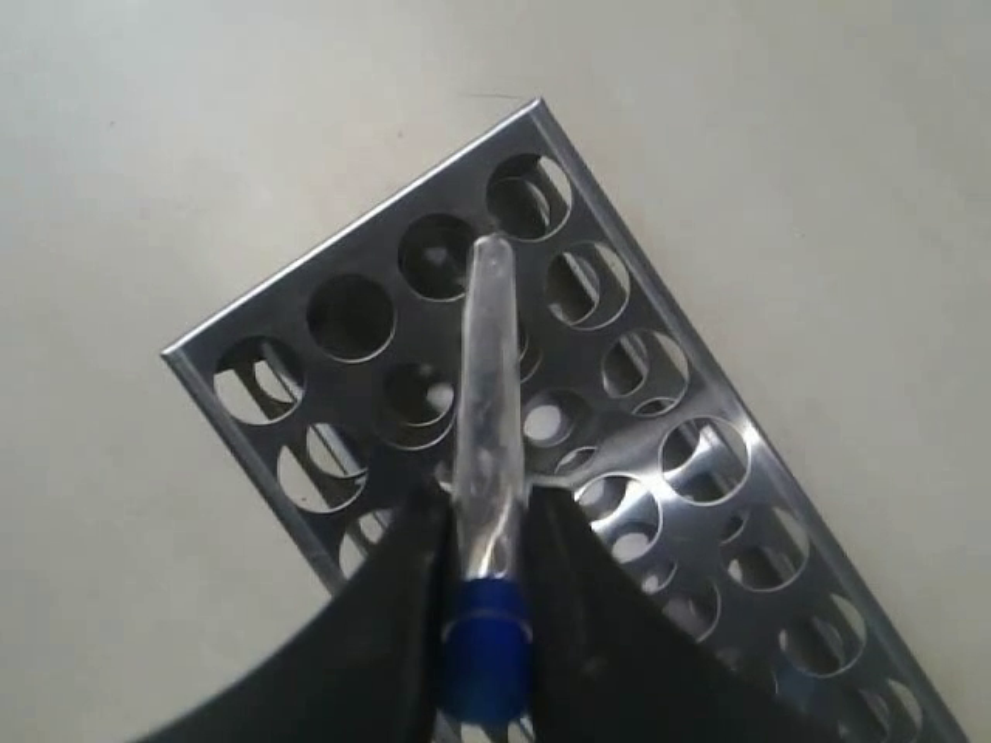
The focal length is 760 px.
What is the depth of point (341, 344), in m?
0.186
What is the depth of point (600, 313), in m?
0.191
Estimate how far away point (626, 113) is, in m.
0.274
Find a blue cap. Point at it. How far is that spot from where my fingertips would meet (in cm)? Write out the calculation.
Where the fingertips would meet: pixel (489, 541), depth ≈ 12.0 cm
Blue cap: pixel (486, 641), depth ≈ 9.3 cm
Ahead = object depth - fingertip depth = 9.3 - 12.0 = -2.7 cm
Right of the fingertips ≈ 0.0 cm
Down from the fingertips ≈ 0.5 cm
Straight-line distance = sqrt(ahead^2 + right^2 + down^2) = sqrt((-2.7)^2 + 0.0^2 + 0.5^2) = 2.7 cm
